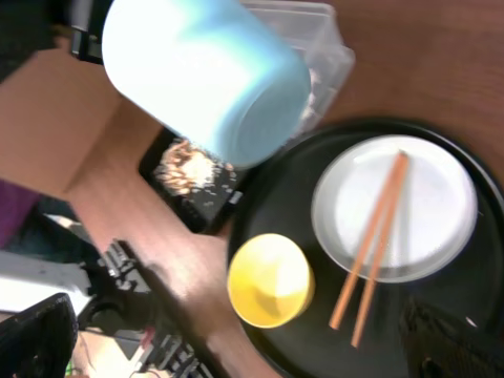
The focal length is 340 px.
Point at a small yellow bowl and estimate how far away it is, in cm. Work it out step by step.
Location: (271, 277)
Edges: (248, 240), (288, 320)
Size in pixels = √((288 − 248)² + (320 − 240)²) = 89 px
Actual size ≈ 11.8 cm
Distance = focal length × actual size / size in pixels = 340 × 11.8 / 89 = 45.1 cm
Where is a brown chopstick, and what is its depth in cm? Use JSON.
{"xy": [401, 159], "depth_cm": 43.9}
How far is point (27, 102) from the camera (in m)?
0.833
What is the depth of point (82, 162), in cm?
97.9
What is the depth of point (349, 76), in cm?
54.9
